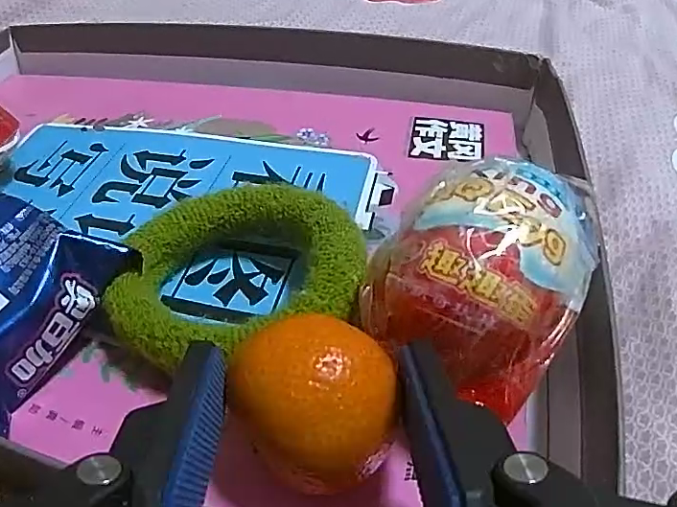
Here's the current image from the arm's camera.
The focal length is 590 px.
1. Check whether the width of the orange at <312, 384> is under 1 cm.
No
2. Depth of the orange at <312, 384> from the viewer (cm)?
10.9 cm
